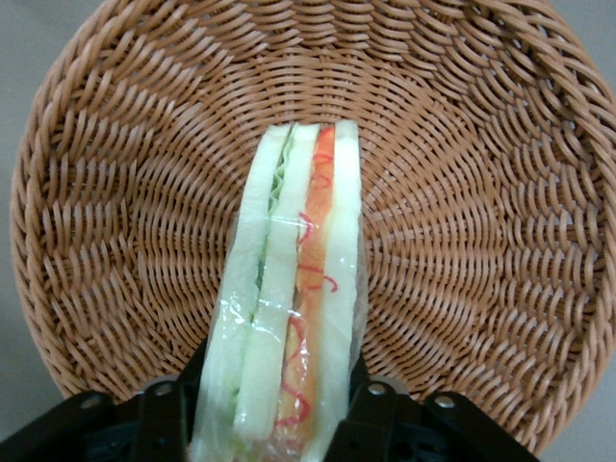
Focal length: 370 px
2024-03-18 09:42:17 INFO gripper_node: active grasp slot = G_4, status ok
Q: How do the spot at pixel [324, 346] and the spot at pixel [89, 240] compare, which is closer to the camera?
A: The spot at pixel [324, 346].
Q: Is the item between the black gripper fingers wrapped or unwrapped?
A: It is wrapped in clear plastic.
Q: Give the range difference of the spot at pixel [509, 291] relative to the sandwich at [293, 288]. In centimeters, please.
A: 8.0 cm.
Q: Can you tell how far the spot at pixel [138, 217] is from the camera, in centimeters?
A: 21.9 cm.
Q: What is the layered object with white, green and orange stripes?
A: It looks like a sandwich, possibly a toy one.
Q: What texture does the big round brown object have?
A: A woven wicker texture
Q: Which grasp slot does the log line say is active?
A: The active grasp slot is G_4.
Q: Looking at this photo, what's the depth of the basket at [481, 241], in centimeters?
A: 20.7 cm.
